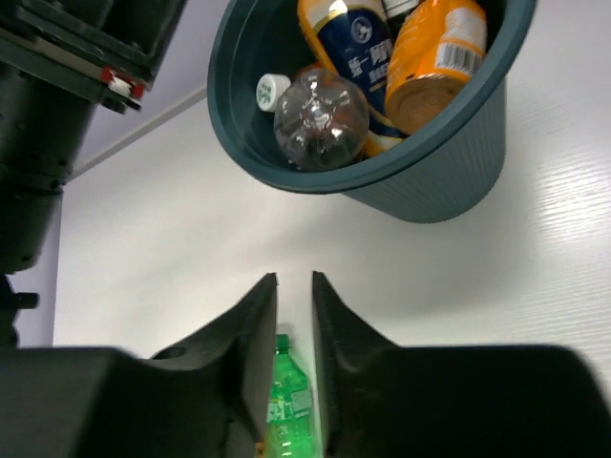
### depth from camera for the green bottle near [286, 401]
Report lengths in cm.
42.5 centimetres.

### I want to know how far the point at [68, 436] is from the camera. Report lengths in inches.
1.2 inches.

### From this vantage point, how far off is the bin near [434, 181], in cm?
27.3 centimetres.

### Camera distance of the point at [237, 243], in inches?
22.8 inches.

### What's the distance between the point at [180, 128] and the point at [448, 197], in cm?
56.0 centimetres.

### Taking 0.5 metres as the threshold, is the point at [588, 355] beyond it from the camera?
No.

